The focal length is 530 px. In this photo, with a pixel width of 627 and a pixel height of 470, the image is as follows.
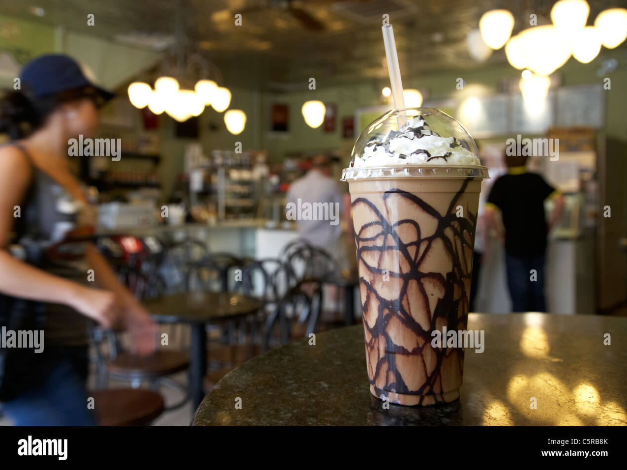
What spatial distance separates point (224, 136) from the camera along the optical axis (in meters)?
11.0

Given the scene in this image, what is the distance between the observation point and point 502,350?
106cm

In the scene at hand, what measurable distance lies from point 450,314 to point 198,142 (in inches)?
401

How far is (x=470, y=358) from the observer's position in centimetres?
102

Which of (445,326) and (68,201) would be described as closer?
(445,326)

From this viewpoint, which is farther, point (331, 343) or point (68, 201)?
point (68, 201)

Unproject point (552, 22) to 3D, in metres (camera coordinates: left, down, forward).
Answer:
(-1.88, -1.67, 4.15)

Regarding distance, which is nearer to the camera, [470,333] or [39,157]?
[470,333]

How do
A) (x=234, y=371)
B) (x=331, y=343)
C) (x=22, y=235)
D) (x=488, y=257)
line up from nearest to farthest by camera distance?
(x=234, y=371)
(x=331, y=343)
(x=22, y=235)
(x=488, y=257)

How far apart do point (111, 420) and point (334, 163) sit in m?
7.26

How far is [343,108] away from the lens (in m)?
10.8

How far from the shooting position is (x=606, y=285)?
6.90 meters

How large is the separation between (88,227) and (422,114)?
1229mm

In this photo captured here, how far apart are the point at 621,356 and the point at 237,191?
9452 millimetres

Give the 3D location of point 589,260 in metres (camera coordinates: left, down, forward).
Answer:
(-3.29, 0.30, 6.29)

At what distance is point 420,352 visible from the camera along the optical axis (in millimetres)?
772

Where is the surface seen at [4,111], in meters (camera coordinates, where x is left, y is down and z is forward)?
(0.90, -0.36, 1.53)

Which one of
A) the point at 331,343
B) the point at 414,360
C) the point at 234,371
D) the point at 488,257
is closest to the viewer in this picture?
the point at 414,360

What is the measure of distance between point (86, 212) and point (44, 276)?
0.33 meters

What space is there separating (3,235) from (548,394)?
1.33 m

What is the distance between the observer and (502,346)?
1.10 m

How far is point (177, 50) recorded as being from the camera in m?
7.22

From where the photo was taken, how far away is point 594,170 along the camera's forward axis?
722cm
